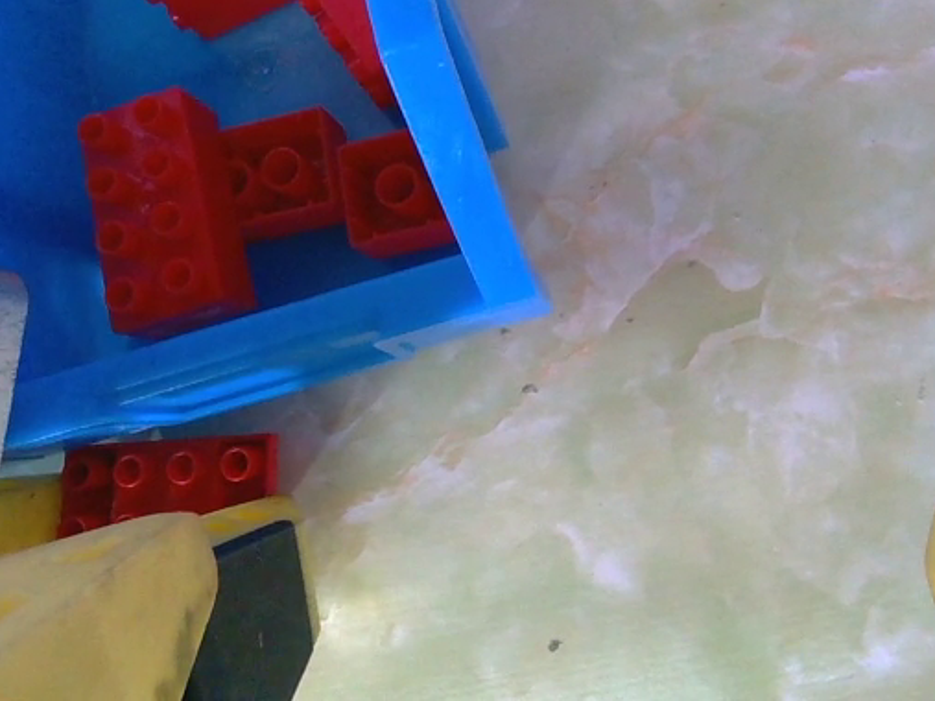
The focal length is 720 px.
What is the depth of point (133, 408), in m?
0.180
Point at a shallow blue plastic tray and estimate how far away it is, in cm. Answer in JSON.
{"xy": [63, 41], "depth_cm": 24.5}
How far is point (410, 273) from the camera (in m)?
0.171
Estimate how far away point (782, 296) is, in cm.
21.5
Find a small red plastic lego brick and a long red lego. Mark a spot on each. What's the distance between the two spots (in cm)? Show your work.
Small red plastic lego brick: at (157, 183), depth ≈ 19.3 cm
Long red lego: at (281, 157), depth ≈ 21.7 cm
Difference across the image ≈ 2.7 cm
Depth difference = 21.7 - 19.3 = 2.4 cm
Straight-line distance = sqrt(difference across the image^2 + depth difference^2) = sqrt(2.7^2 + 2.4^2) = 3.6 cm
